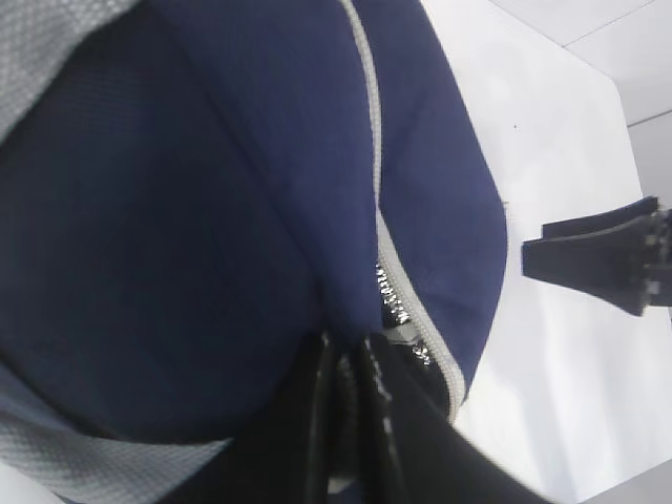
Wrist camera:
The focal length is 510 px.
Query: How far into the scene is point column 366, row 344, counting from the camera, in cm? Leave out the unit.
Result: 10.8
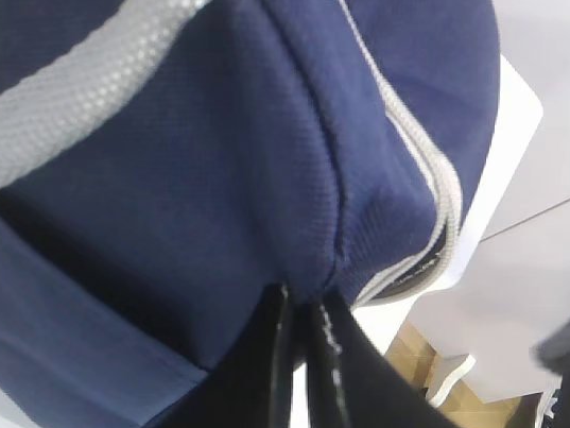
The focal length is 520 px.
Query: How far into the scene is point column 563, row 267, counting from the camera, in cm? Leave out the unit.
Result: 114.5
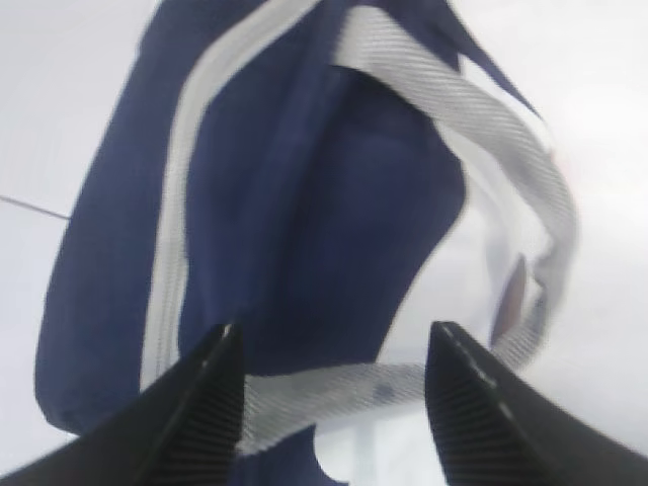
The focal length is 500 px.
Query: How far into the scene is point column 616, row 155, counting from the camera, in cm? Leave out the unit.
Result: 31.0
